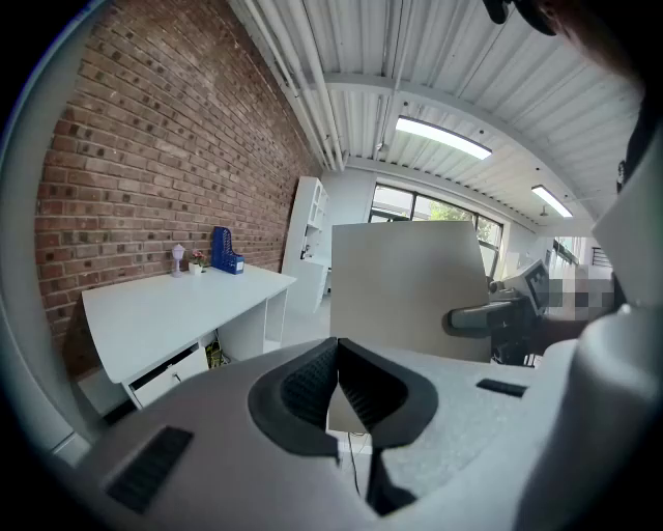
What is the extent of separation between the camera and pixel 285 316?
1932 millimetres

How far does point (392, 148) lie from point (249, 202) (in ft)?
8.139

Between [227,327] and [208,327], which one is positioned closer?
[208,327]

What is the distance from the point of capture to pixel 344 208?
3.037 meters

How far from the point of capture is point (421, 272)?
0.640 ft

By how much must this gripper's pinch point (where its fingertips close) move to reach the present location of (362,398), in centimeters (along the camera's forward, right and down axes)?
(-3.2, 1.0, 3.0)

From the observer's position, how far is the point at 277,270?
2.189 m

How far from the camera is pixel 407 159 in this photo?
7.936 ft

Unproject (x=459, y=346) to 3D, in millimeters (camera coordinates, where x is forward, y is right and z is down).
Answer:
(161, 169, 112)

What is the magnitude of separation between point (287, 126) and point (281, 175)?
23.26 inches

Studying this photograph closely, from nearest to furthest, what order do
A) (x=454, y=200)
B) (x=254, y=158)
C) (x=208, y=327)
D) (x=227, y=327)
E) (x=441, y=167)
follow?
1. (x=208, y=327)
2. (x=227, y=327)
3. (x=254, y=158)
4. (x=441, y=167)
5. (x=454, y=200)

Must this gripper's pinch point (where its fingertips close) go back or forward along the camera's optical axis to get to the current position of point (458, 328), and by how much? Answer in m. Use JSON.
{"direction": "forward", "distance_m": 0.057}

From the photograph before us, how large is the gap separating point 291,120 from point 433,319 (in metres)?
2.223

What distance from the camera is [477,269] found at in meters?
0.179

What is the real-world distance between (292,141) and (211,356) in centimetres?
236.9

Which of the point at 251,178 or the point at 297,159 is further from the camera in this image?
the point at 297,159

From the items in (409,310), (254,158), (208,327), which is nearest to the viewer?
(409,310)

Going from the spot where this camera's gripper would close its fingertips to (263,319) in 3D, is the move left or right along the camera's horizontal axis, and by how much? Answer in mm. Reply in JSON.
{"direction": "left", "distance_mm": 477}

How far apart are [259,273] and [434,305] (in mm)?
1231

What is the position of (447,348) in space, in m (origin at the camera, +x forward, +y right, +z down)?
(0.165, 0.150, 0.113)

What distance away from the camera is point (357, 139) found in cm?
223.4

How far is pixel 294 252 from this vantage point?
2.120m

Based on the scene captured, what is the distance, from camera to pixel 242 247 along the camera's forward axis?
53.53 inches

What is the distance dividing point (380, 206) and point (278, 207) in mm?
2236

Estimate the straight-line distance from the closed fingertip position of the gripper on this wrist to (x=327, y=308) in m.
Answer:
2.461

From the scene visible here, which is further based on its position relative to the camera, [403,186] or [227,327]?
[403,186]

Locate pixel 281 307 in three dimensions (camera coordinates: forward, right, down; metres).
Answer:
(1.286, -0.452, 0.379)
